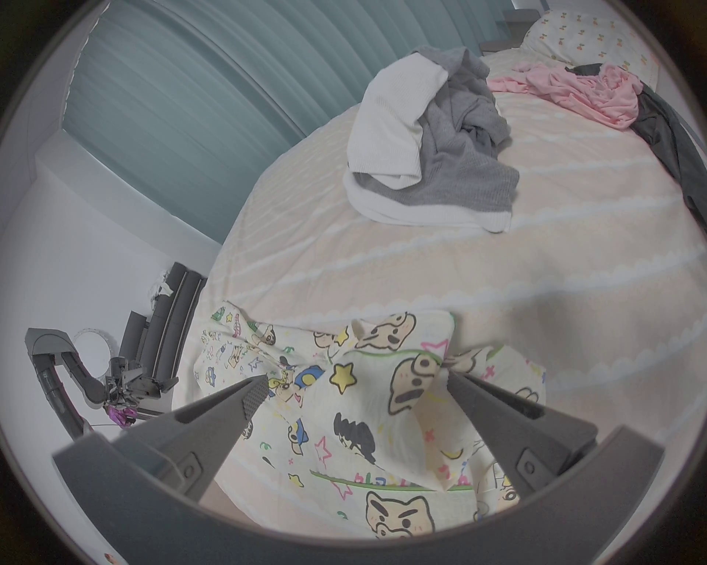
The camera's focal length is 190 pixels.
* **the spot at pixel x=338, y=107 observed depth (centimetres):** 92.4
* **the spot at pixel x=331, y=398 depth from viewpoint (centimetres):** 12.6
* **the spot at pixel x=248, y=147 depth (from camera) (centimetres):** 112.1
